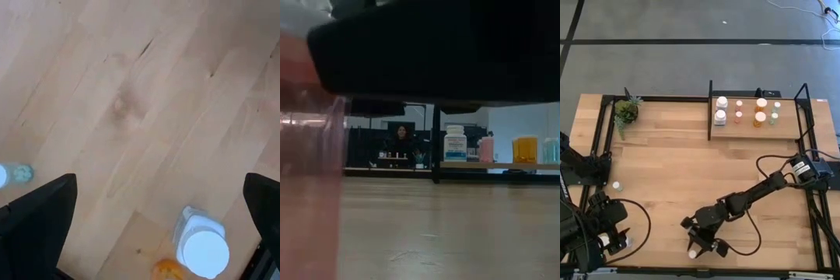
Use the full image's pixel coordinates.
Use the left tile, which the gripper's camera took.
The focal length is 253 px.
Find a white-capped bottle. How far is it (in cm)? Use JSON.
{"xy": [203, 248], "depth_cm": 21.4}
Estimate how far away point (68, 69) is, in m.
0.32
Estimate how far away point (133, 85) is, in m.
0.32
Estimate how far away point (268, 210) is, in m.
0.09
